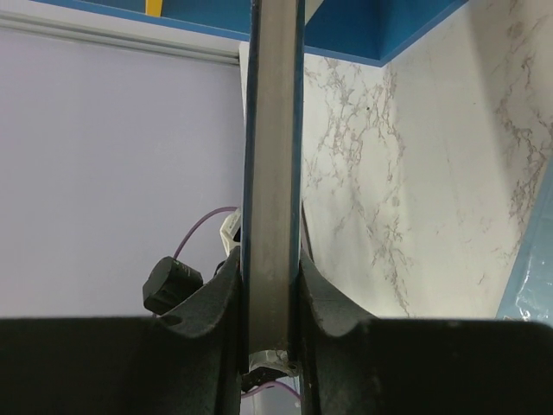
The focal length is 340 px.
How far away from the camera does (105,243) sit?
31.41 inches

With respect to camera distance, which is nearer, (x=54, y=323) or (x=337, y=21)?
(x=54, y=323)

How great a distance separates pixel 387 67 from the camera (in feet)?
1.34

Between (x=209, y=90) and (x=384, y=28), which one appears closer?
(x=384, y=28)

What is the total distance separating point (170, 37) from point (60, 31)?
259 millimetres

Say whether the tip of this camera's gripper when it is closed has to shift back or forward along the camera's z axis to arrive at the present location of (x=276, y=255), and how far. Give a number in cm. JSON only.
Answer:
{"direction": "back", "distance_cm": 3.8}

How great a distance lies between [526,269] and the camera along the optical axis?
0.26 meters

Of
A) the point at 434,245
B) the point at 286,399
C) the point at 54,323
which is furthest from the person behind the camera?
the point at 286,399

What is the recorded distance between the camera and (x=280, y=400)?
0.70 m

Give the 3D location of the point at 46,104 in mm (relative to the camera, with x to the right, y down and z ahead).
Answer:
(-543, -247, 794)

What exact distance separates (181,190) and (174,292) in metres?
0.50

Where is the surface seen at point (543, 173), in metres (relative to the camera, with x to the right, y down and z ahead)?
(0.207, -0.027, 0.256)

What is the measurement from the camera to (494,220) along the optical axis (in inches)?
11.48

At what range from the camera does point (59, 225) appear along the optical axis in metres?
0.77

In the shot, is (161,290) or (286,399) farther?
(286,399)

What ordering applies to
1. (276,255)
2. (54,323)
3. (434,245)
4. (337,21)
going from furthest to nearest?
(337,21)
(434,245)
(276,255)
(54,323)

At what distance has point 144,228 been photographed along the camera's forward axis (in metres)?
0.84

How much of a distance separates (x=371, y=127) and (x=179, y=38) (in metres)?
0.70

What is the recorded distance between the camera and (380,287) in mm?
427

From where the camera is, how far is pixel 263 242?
0.11 metres

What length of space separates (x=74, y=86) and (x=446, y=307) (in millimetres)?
917

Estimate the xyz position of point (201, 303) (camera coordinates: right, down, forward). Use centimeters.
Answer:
(-1.9, 2.5, 8.9)

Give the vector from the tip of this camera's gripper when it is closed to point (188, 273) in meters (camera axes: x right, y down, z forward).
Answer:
(-0.111, 0.065, 0.295)

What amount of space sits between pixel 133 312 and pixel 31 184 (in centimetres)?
37.2

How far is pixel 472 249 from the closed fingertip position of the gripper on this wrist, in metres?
0.25

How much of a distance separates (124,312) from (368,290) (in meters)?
0.60

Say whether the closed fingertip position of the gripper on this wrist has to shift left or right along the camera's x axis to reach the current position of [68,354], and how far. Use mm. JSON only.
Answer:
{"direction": "left", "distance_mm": 18}
